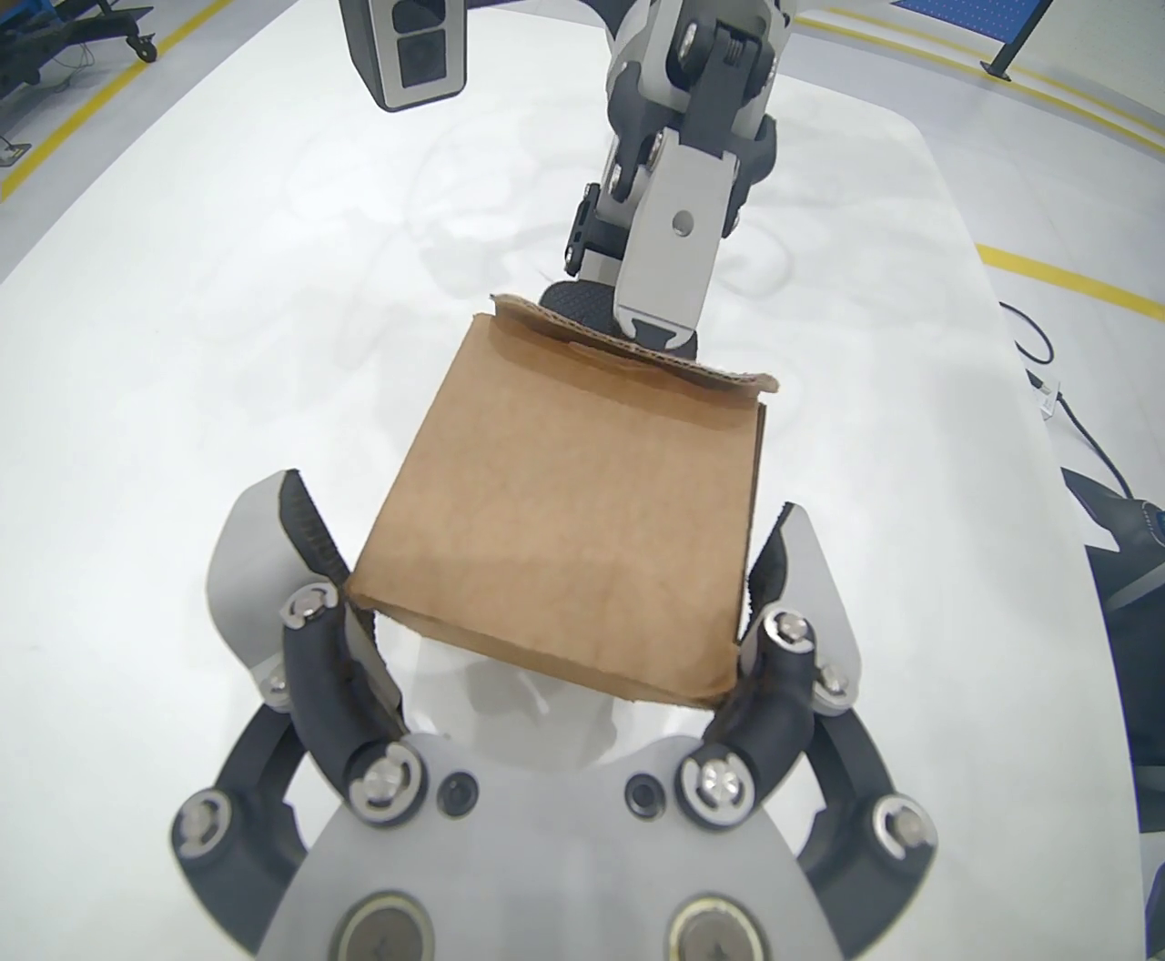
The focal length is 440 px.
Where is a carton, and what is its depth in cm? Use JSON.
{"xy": [584, 473], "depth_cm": 10.2}
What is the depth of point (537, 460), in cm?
10.2
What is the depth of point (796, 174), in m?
0.309
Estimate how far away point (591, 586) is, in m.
0.091
